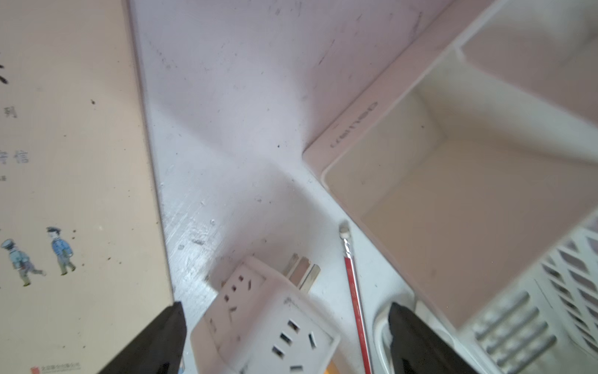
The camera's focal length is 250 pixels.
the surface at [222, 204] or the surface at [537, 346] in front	The surface at [222, 204].
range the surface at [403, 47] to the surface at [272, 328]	16.6 centimetres.
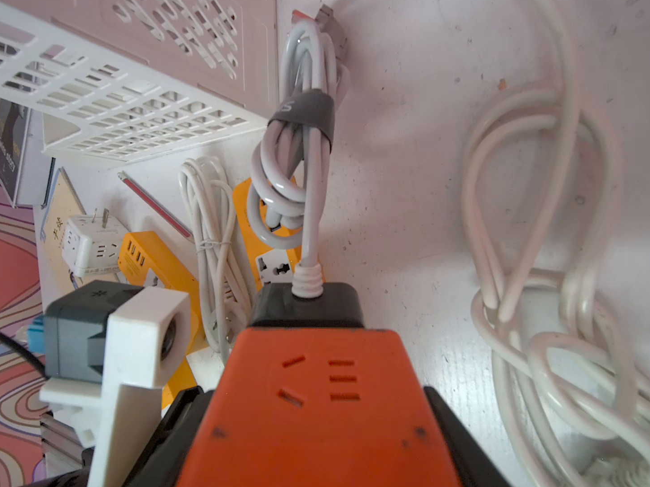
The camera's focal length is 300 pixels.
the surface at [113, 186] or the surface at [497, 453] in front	The surface at [497, 453].
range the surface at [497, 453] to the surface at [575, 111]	19.0 centimetres.
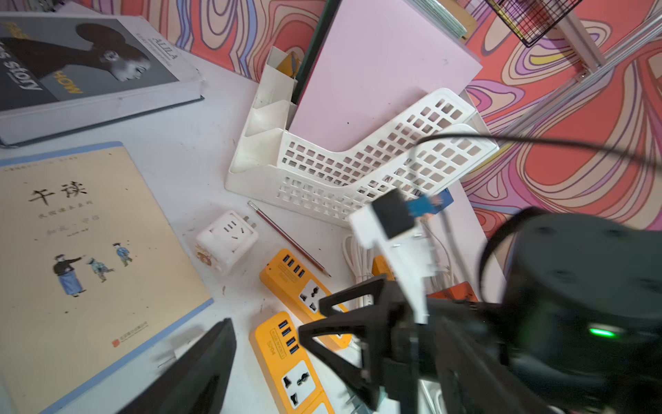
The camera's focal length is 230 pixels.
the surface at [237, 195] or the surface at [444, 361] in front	The surface at [444, 361].
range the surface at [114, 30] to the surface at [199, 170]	26.6 centimetres.
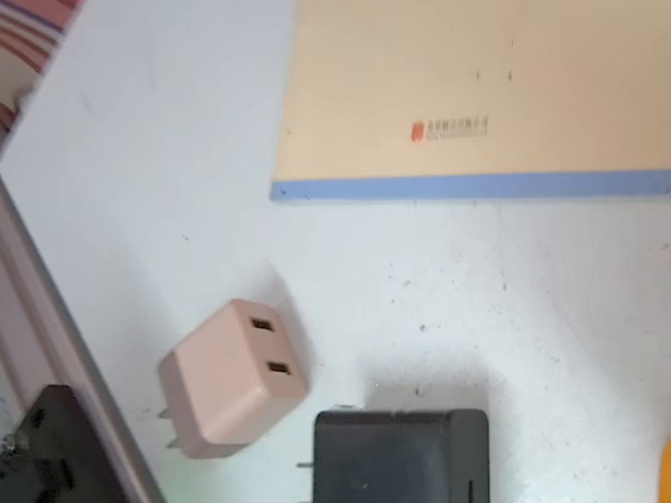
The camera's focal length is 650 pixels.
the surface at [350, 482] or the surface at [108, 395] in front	The surface at [350, 482].
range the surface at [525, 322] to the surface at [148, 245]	18.6 centimetres.
